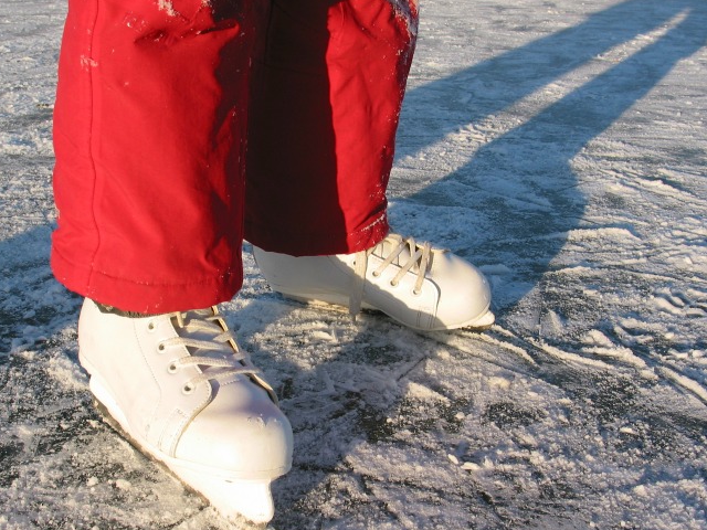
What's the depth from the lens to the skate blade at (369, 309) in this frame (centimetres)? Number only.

127.1

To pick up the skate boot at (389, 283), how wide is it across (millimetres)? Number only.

79

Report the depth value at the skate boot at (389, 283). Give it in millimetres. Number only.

1221

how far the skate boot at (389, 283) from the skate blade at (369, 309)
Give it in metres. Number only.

0.060

